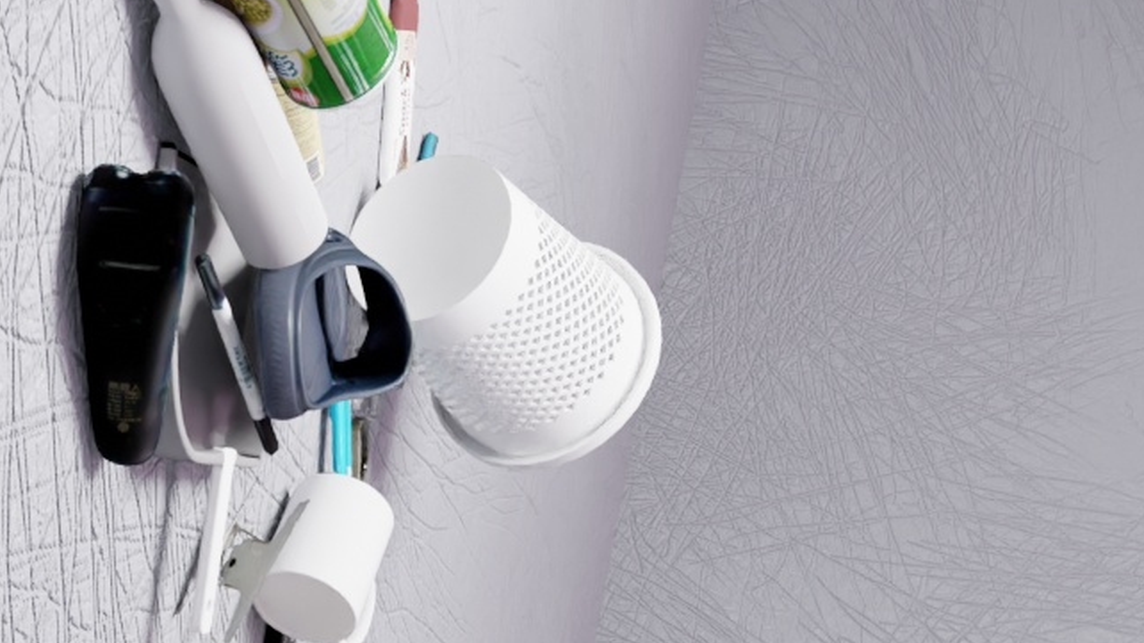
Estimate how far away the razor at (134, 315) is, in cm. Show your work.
Edge pixels: (135, 171), (118, 464)
Real size across the line of sight ≈ 14.3 cm
Apparent size = √((135 - 118)² + (464 - 171)²) = 293 px
Focal length ≈ 1640 px
Depth = focal length · real size / apparent size = 1640 · 14.3 / 293 = 80.0 cm
